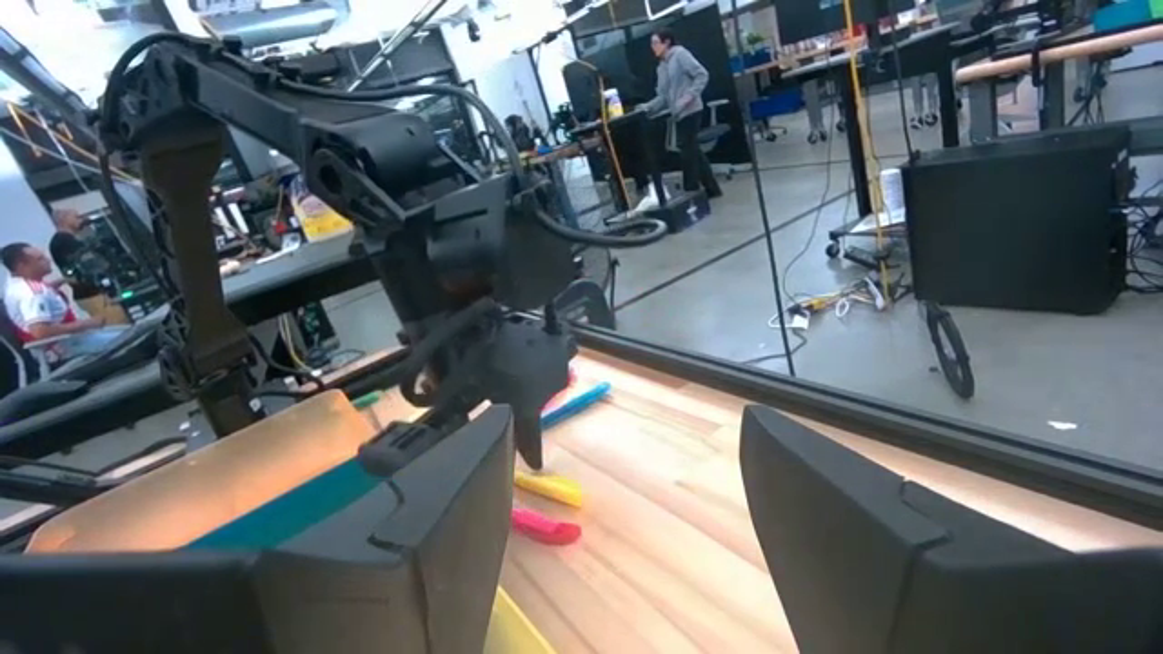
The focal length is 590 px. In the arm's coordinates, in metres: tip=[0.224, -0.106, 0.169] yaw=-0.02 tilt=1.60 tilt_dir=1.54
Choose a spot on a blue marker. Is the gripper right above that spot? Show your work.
Blue marker: at (595, 393)
Going straight down, the gripper lands: below the image
Error right in the image ≈ -0.042 m
Error up in the image ≈ 0.402 m
Image right, in the arm's axes = (cos(yaw), sin(yaw)) = (cos(-0.02), sin(-0.02)) = (1.000, -0.020)
Image up, in the arm's axes = (-sin(yaw), cos(yaw)) = (0.020, 1.000)
Move = error right · image right + error up · image up = -0.042 · (1.000, -0.020) + 0.402 · (0.020, 1.000) = (-0.034, 0.403) m
Target = tip + move = (0.224, -0.106) + (-0.034, 0.403) = (0.190, 0.297) m
Length of the move = √((-0.034)² + 0.403²) = 0.404 m
Lined up (within 0.02 m)? 0.404 ≥ 0.02, so no
